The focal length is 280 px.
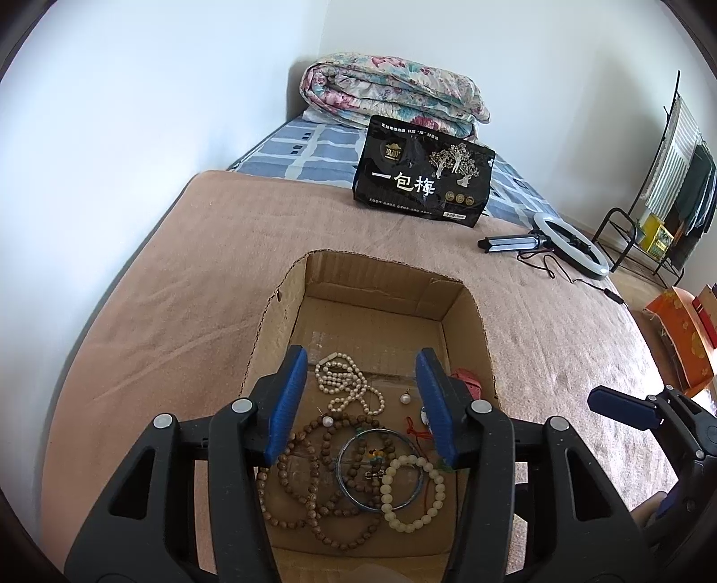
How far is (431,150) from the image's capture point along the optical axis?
41.0cm

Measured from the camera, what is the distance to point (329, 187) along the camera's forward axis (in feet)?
1.554

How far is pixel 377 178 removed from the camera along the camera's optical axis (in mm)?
417

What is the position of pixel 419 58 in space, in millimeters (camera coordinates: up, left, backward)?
(1171, -314, -1071)

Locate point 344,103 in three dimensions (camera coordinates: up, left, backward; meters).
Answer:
(0.650, 0.056, -0.857)

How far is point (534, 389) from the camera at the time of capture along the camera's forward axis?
253 millimetres

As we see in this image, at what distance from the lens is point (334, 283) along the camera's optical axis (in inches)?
10.91

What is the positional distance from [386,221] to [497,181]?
62.8 cm

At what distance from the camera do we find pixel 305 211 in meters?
0.411

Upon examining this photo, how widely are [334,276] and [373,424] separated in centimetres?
14.3

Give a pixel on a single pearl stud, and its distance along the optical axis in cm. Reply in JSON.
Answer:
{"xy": [406, 398], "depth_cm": 22.2}

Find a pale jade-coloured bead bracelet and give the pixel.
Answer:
[430,511]

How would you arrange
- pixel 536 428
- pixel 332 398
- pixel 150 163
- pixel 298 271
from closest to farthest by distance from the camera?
pixel 536 428
pixel 332 398
pixel 298 271
pixel 150 163

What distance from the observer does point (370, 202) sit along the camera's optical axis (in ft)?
1.458

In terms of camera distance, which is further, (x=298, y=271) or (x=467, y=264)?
(x=467, y=264)

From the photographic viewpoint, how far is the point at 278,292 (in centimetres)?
21.1

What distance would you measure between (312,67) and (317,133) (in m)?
0.268

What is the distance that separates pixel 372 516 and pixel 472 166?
19.96 inches
